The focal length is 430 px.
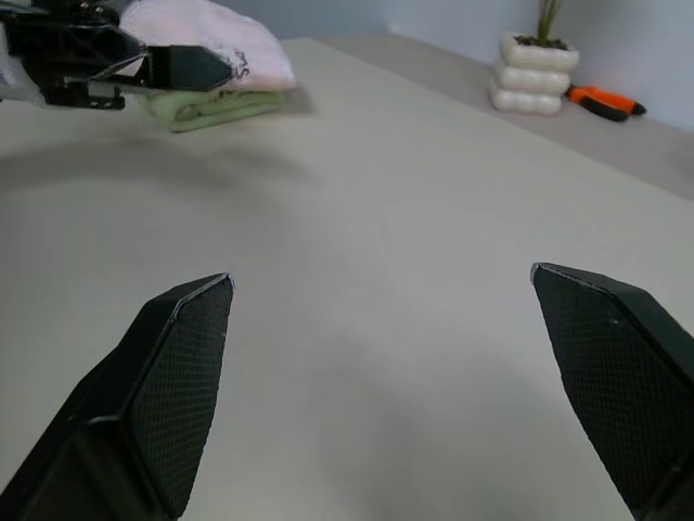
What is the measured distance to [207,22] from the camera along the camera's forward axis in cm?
45.9

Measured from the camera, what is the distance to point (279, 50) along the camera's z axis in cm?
47.9

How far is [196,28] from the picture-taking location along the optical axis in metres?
0.448

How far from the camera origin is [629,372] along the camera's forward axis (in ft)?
0.220

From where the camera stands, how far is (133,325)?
70 mm

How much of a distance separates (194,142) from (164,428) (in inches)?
16.28

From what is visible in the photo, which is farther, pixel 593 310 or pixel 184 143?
pixel 184 143

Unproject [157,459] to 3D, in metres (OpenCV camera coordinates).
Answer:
(-0.027, 0.029, 0.062)

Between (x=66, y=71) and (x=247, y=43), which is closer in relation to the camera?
(x=66, y=71)

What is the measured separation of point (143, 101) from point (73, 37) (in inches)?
8.78

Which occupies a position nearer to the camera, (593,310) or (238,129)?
(593,310)

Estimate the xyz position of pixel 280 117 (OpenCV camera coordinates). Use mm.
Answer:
(-70, -165, 494)

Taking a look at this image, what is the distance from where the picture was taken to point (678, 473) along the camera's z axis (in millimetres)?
61

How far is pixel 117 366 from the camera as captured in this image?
0.062 metres

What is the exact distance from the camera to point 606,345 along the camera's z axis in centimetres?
7.3

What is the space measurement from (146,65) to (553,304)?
29.8cm

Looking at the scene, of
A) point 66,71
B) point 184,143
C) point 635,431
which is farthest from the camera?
point 184,143

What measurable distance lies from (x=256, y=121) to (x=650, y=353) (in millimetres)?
477

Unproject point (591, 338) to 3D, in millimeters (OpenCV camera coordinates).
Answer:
(46, 14, 78)

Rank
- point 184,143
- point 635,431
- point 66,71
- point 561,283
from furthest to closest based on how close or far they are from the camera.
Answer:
point 184,143 → point 66,71 → point 561,283 → point 635,431

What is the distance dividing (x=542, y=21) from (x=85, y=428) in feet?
2.100

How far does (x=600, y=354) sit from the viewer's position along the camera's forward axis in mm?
75

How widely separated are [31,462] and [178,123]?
44.3 cm
